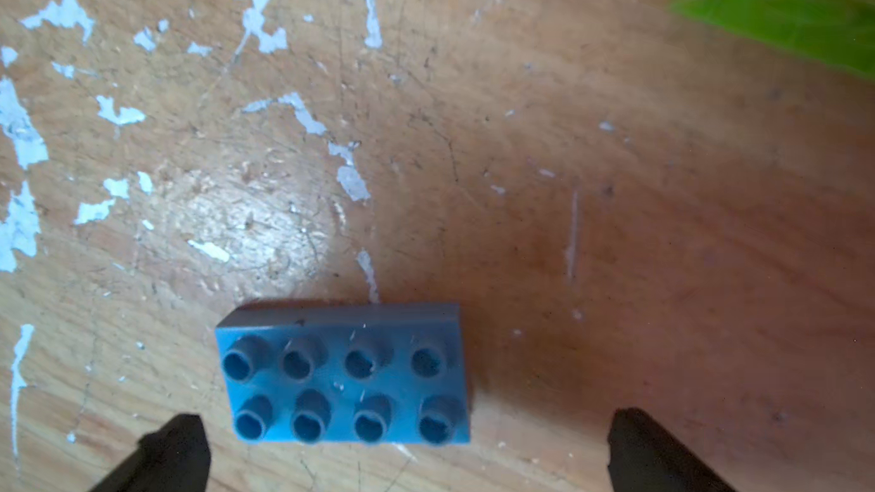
Operator: How far away along the pointing direction is the blue plate at (344, 380) from the gripper fingertips? Answer in a sentence.
Robot: Only counting the approach direction, the blue plate at (344, 380) is forward of the fingertip plane by 0.6 inches.
Operator: The blue plate at (344, 380) sideways from the fingers: how far? Answer in a sentence.
Robot: For the fingers to line up with the blue plate at (344, 380), the hand should shift 0.6 inches left.
